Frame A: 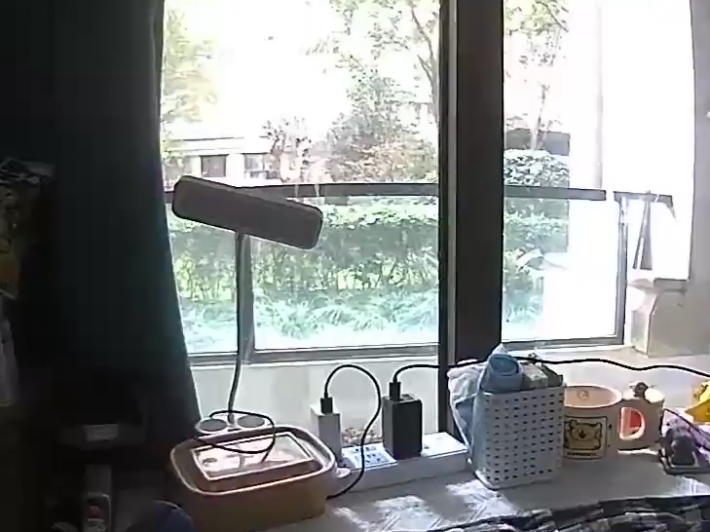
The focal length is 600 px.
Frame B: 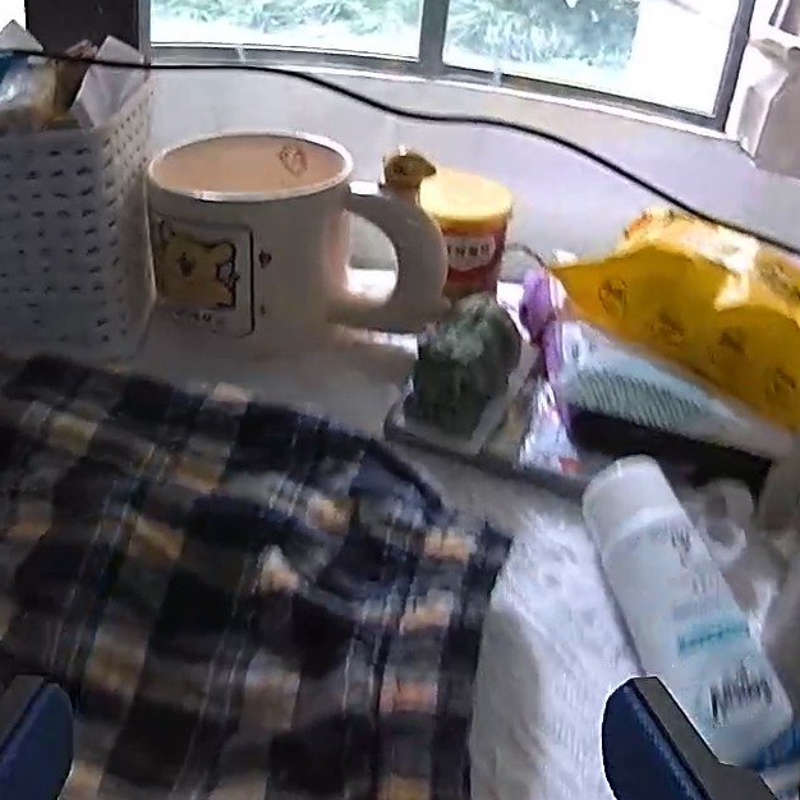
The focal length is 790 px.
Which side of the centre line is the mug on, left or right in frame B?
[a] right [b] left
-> b
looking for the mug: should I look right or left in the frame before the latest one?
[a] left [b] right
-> b
